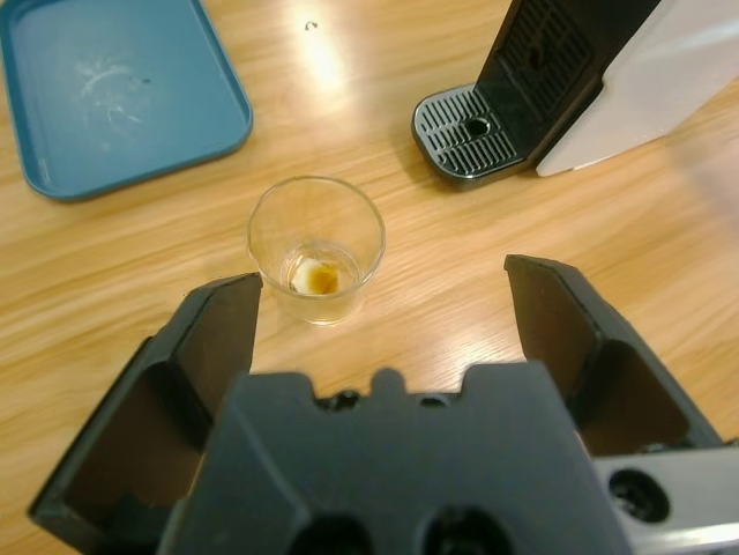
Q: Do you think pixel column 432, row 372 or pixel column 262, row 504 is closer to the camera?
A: Pixel column 262, row 504.
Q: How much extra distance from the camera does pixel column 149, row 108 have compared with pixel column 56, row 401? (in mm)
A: 61 millimeters.
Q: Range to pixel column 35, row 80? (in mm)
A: 268 millimeters.
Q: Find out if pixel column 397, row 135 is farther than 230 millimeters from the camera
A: Yes.
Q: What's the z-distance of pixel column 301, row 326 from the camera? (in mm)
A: 245 millimeters.
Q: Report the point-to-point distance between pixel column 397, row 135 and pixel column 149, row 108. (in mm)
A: 203 millimeters.
